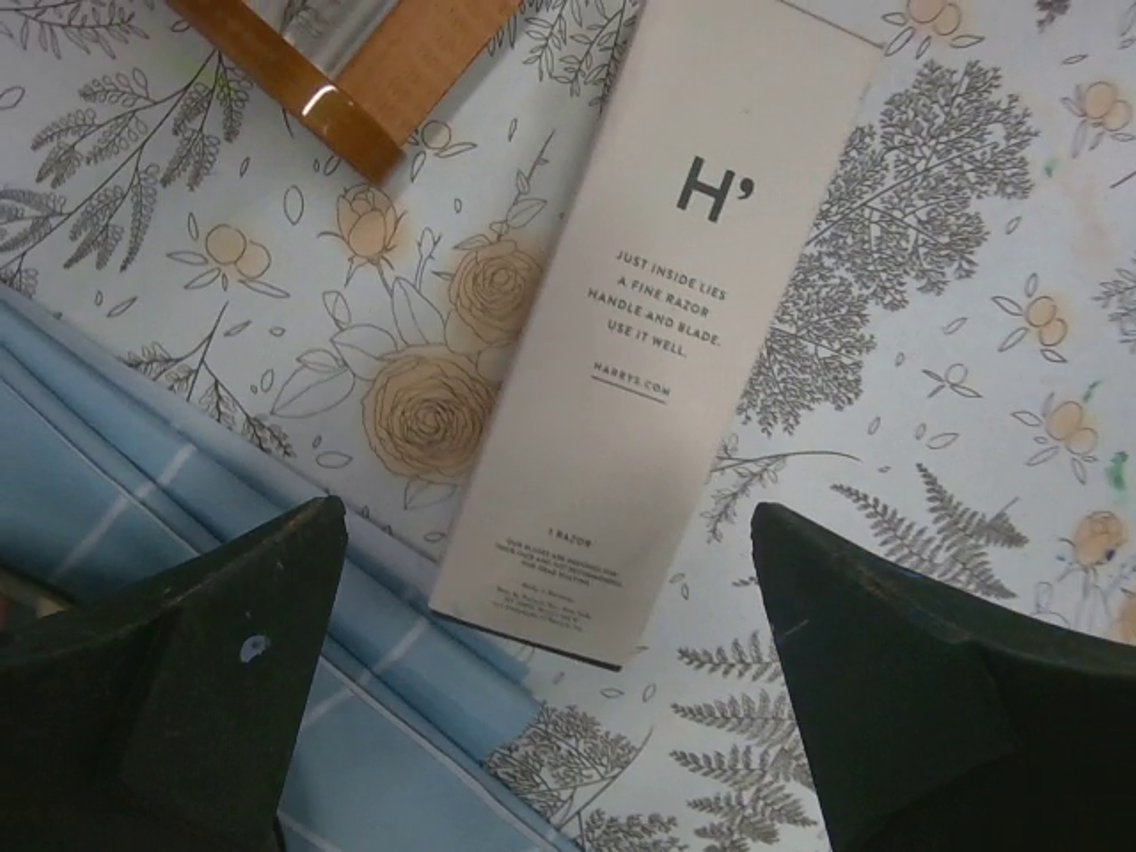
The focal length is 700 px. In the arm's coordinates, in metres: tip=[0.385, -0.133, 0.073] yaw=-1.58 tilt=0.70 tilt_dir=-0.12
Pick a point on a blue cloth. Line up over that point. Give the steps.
Blue cloth: at (160, 515)
Going straight down, the gripper lands at: (540, 488)
Gap right in the image ≈ -0.103 m
Gap up in the image ≈ -0.012 m
Image right, in the arm's axes = (cos(yaw), sin(yaw)) = (cos(-1.58), sin(-1.58)) = (-0.009, -1.000)
Image up, in the arm's axes = (-sin(yaw), cos(yaw)) = (1.000, -0.009)
Move = gap right × image right + gap up × image up = -0.103 × (-0.009, -1.000) + (-0.012) × (1.000, -0.009) = (-0.011, 0.103) m
New position = tip + move = (0.385, -0.133) + (-0.011, 0.103) = (0.374, -0.030) m
Distance to move = √((-0.011)² + 0.103²) = 0.104 m
Already lined up (within 0.02 m)? 0.104 ≥ 0.02, so no
